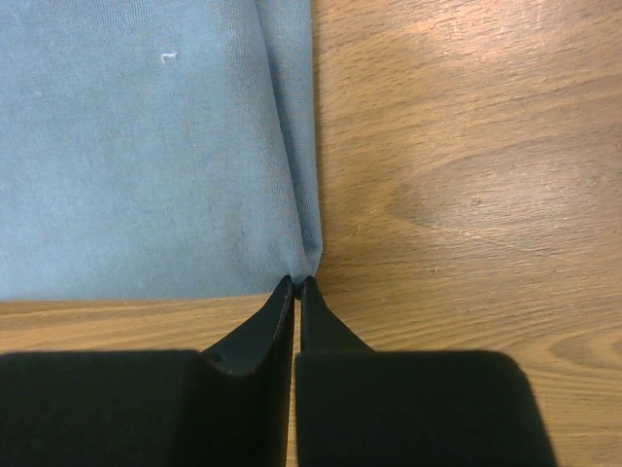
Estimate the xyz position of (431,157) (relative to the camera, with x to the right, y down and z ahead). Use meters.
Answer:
(0.039, -0.026, 0.126)

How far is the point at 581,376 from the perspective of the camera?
0.148 m

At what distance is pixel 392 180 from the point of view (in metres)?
0.131

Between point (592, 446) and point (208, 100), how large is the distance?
8.06 inches

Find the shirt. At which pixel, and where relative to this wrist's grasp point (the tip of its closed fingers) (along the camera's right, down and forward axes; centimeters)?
(146, 146), offset (-5.3, -5.1, -1.5)

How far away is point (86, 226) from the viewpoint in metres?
0.149

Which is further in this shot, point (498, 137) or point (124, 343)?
point (124, 343)

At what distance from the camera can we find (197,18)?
115mm

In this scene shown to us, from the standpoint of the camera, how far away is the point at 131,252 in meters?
0.150

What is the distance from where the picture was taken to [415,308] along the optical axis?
0.148m

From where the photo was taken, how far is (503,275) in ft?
0.451

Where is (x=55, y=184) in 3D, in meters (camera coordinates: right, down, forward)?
(-0.099, -0.020, 0.145)

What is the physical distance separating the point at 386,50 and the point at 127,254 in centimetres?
12.1

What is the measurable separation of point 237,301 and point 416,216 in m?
0.081

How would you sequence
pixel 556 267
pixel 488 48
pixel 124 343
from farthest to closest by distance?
pixel 124 343, pixel 556 267, pixel 488 48

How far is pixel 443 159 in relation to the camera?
0.126 meters

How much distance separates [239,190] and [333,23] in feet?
0.201

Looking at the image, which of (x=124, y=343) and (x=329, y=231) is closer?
(x=329, y=231)
